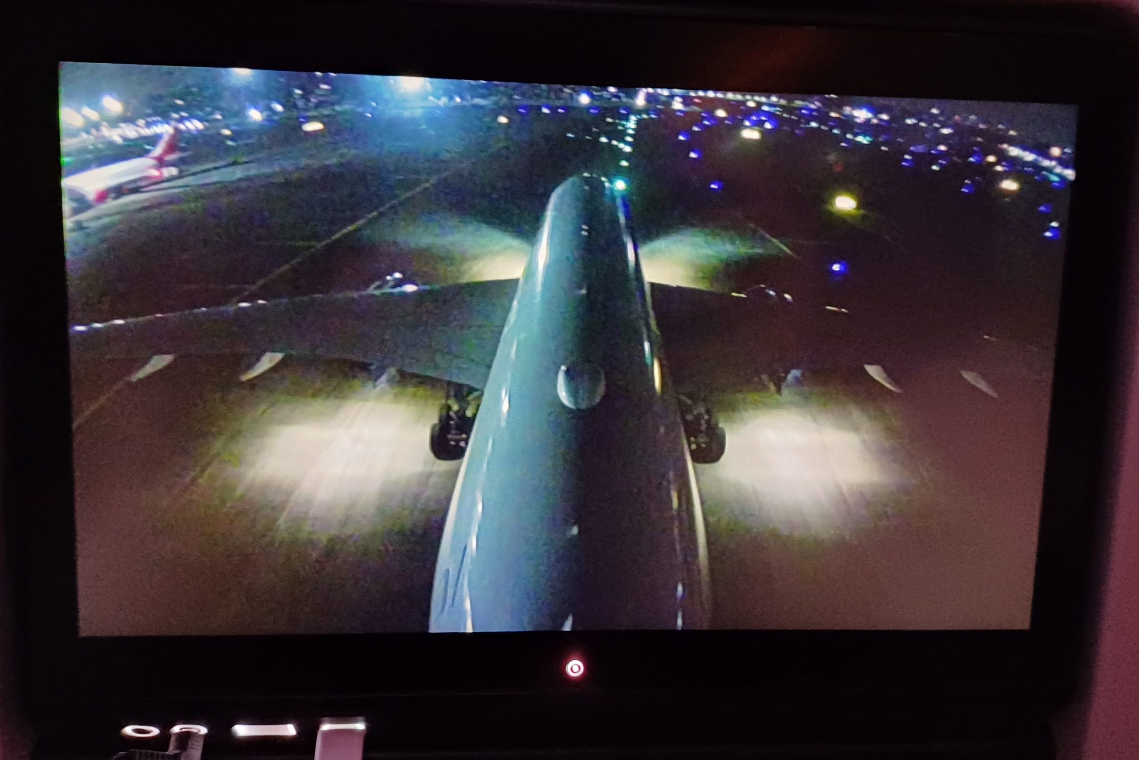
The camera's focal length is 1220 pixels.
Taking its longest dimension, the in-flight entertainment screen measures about 25.5 cm.
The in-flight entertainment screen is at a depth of 31.9 cm.
